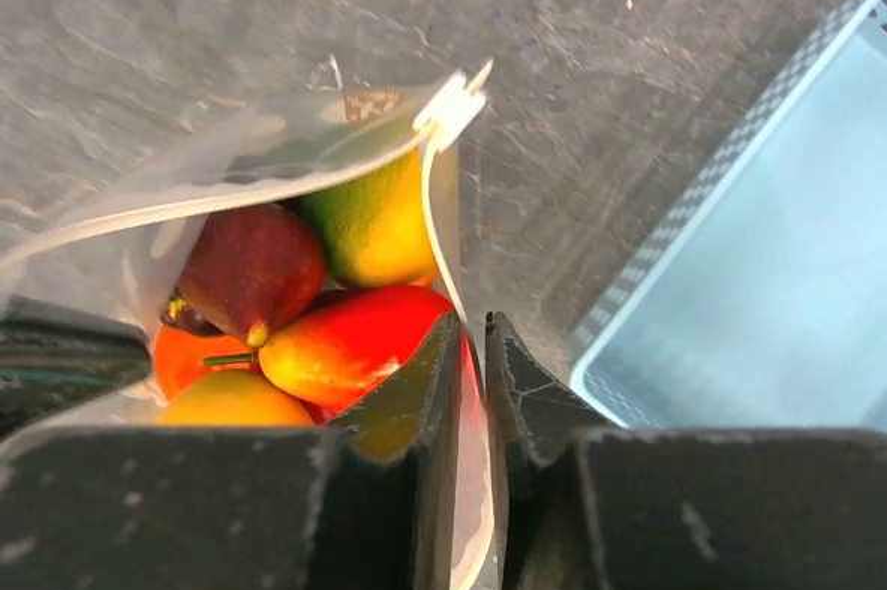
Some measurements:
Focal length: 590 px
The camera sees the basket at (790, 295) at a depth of 37 cm.
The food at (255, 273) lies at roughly 20 cm from the camera.
